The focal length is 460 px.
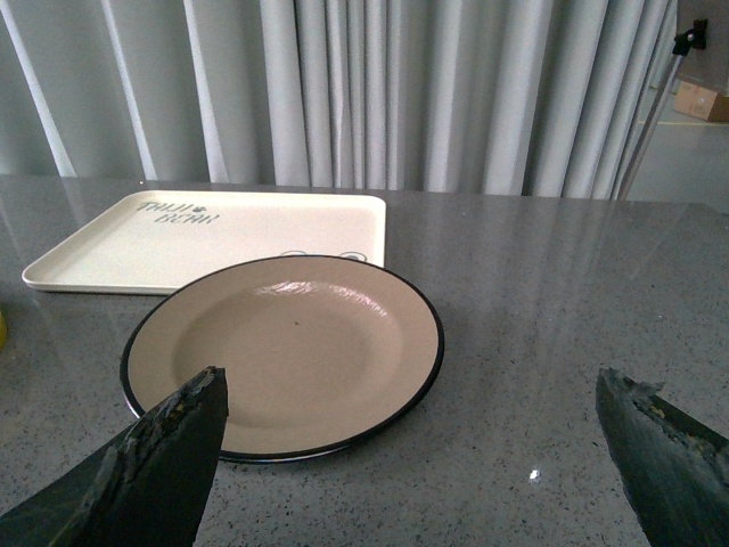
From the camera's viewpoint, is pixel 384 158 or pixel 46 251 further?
pixel 384 158

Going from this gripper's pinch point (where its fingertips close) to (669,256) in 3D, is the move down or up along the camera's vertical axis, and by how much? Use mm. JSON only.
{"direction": "up", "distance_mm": 49}

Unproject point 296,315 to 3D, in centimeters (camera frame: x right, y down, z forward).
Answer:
(-5.8, 3.1, 38.6)

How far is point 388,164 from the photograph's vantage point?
2.328 ft

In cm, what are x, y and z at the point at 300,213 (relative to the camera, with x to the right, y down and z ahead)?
(-9.0, -9.0, 62.8)

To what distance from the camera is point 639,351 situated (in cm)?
38.7

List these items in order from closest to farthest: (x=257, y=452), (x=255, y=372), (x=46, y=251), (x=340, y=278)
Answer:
(x=257, y=452) → (x=255, y=372) → (x=340, y=278) → (x=46, y=251)

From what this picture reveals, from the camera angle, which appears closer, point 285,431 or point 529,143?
point 285,431

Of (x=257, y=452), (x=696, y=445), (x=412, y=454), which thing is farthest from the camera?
(x=412, y=454)

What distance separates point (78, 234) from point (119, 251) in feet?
0.195

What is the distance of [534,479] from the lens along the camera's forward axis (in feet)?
0.915

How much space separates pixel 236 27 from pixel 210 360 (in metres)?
0.524

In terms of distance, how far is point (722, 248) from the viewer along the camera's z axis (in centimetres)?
56.0

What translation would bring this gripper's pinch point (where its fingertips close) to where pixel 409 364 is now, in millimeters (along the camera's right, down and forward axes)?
(23, 36, 210)

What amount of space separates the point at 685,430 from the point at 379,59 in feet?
2.091

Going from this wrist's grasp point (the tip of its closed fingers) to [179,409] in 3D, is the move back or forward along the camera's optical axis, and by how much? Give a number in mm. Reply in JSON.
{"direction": "back", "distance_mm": 20}

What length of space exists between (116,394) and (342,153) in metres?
0.485

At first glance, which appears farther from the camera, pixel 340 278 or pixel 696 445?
pixel 340 278

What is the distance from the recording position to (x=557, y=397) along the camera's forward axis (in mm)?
340

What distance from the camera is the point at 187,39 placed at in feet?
2.187

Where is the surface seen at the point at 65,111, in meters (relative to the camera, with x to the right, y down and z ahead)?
(-0.476, -0.267, 0.714)

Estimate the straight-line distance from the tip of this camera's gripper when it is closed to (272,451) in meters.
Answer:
0.167

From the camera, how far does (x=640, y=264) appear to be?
0.520 meters

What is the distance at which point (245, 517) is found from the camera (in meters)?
0.256

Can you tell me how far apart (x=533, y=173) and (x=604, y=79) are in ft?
0.520

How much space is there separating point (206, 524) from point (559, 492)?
0.207 metres

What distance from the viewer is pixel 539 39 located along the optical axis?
1.943 feet
